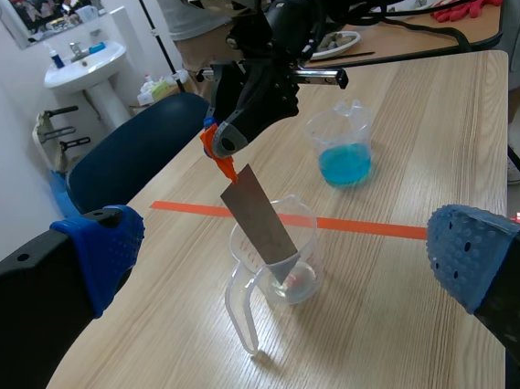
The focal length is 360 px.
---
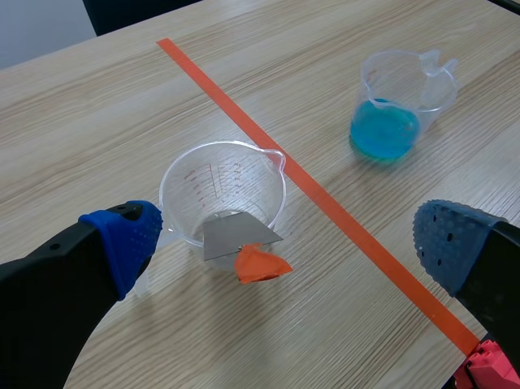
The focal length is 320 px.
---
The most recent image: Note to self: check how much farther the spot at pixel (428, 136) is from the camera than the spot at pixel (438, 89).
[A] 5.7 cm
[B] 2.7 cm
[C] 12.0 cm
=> [A] 5.7 cm
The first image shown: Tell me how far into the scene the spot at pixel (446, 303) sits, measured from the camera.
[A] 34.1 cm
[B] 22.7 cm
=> [A] 34.1 cm
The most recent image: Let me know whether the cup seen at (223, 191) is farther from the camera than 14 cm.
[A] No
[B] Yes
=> [B] Yes
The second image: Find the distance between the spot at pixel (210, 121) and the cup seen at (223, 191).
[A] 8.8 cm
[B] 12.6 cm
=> [B] 12.6 cm
